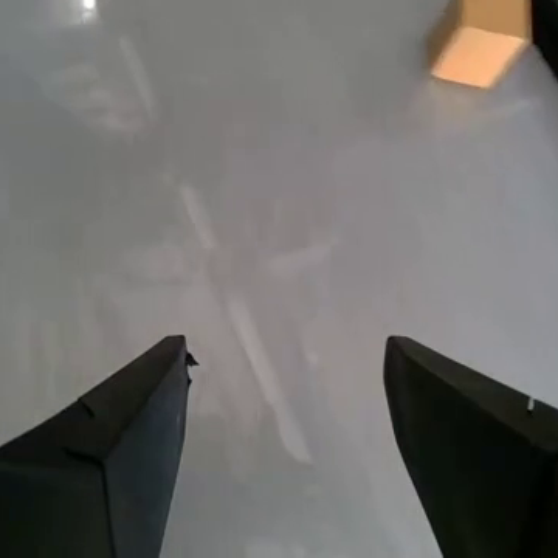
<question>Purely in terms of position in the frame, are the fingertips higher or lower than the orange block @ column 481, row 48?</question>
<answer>Lower</answer>
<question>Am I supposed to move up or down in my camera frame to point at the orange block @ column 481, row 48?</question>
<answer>Up</answer>
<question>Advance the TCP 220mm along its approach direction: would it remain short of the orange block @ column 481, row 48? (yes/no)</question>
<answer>No</answer>
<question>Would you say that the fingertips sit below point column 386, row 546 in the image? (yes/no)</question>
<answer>No</answer>
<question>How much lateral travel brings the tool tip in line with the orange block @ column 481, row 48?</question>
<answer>101mm to the right</answer>
